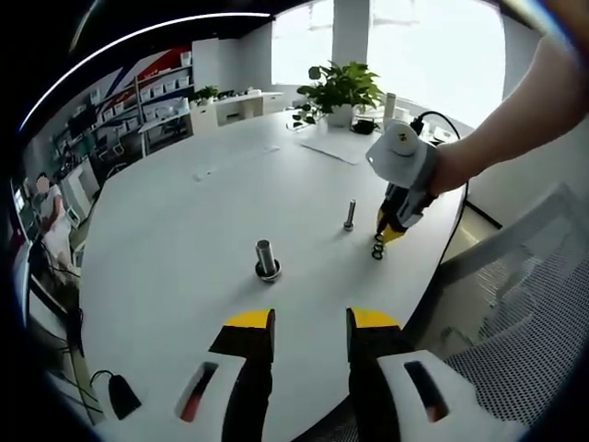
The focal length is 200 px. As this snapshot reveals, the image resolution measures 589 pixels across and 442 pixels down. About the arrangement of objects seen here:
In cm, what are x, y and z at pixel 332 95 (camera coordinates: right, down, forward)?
(11.9, -59.4, 75.6)

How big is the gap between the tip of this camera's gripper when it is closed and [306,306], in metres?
0.134

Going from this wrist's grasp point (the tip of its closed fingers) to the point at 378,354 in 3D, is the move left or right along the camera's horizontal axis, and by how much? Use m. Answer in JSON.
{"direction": "right", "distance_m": 0.032}

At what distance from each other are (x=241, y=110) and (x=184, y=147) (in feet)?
10.752

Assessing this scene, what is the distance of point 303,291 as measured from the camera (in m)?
0.262

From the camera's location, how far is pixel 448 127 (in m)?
1.860

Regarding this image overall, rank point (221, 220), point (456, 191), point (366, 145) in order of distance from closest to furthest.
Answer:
1. point (221, 220)
2. point (456, 191)
3. point (366, 145)

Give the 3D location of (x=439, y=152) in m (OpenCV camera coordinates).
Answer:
(0.166, -0.089, 0.191)

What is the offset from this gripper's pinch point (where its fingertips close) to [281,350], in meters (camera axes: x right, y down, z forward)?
(-0.029, 0.102, 0.074)

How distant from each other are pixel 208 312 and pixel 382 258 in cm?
28.1

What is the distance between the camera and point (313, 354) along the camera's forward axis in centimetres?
19.5

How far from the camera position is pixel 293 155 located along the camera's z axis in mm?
600

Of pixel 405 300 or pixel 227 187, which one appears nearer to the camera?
pixel 405 300

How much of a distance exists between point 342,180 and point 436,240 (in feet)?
0.886

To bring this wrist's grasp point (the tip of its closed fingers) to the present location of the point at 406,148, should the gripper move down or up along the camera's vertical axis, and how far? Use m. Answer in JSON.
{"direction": "up", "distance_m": 0.129}

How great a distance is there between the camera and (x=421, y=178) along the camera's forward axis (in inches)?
8.02

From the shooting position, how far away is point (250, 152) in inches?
24.55

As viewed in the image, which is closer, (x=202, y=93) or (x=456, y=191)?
(x=456, y=191)

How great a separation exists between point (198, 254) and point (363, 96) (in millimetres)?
963

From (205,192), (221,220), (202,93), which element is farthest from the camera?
(202,93)

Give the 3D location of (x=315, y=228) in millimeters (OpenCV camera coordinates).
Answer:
(15, 9, 353)

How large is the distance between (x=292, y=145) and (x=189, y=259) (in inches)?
21.14

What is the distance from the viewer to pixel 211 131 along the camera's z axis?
2.971 feet

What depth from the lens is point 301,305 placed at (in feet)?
0.805

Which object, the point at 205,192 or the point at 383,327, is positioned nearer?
the point at 383,327

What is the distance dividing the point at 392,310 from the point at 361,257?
0.337 feet

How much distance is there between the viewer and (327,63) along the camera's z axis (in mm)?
2690
